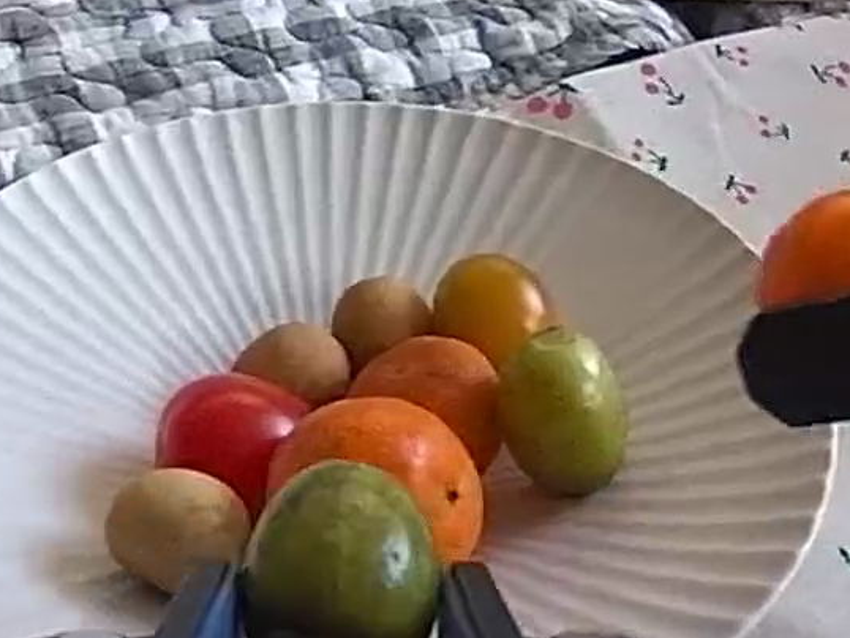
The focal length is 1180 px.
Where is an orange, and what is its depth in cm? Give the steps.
Pixel: (378, 422)
Opposite edges: (294, 431), (484, 505)
Size in the image = √((484 − 294)² + (505 − 431)²) = 204 px
Actual size ≈ 3.9 cm
Depth = focal length × actual size / size in the image = 1180 × 3.9 / 204 = 22.6 cm
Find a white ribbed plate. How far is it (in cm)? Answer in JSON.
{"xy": [27, 351], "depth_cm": 27.3}
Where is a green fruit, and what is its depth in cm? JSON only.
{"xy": [343, 558], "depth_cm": 14.3}
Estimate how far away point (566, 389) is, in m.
0.238
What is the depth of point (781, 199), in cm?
36.9
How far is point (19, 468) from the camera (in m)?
0.247
